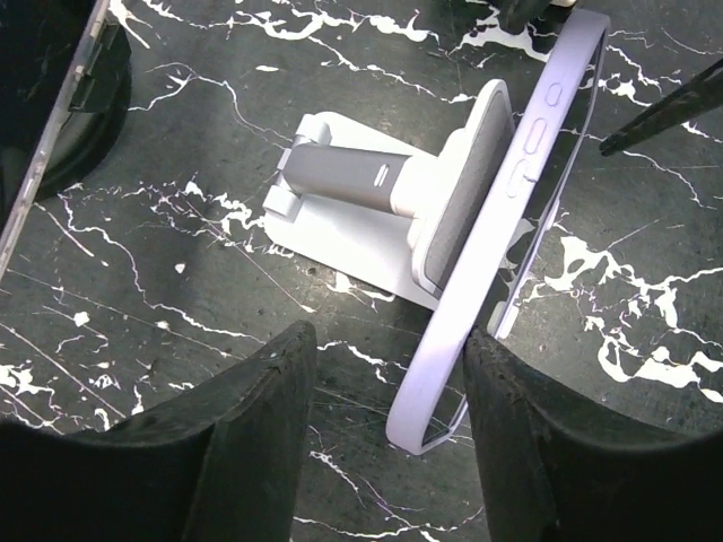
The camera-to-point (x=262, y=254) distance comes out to 229 mm.
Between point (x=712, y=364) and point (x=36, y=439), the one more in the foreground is point (x=36, y=439).
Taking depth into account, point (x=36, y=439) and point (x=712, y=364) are 271 mm apart.
